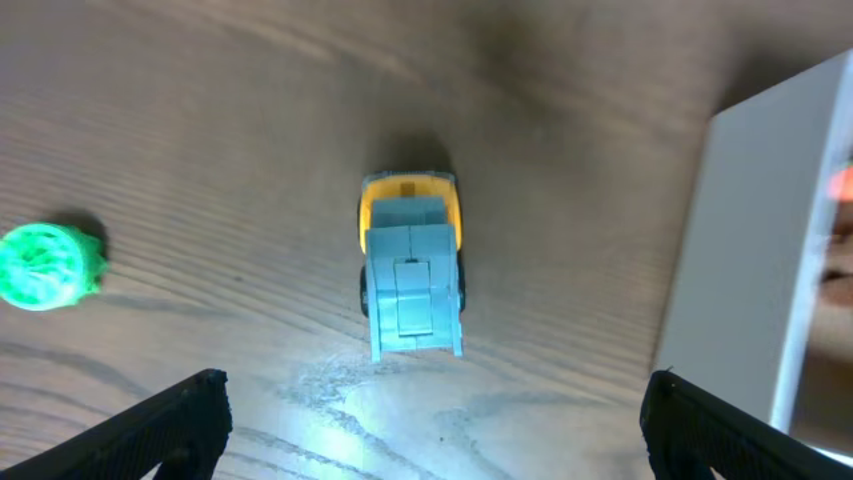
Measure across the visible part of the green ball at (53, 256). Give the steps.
Real size ≈ 5.0 cm
Edges: (53, 224), (53, 308)
Size in the image = 308 − 224 = 84 px
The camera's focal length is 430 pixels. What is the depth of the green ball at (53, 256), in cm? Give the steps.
Distance = focal length × real size ÷ size in the image = 430 × 5.0 ÷ 84 = 25.6 cm
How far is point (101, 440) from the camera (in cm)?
6.4
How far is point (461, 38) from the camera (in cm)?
29.5
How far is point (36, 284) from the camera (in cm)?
25.3
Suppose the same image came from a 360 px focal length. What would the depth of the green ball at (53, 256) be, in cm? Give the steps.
Distance = focal length × real size ÷ size in the image = 360 × 5.0 ÷ 84 = 21.4 cm
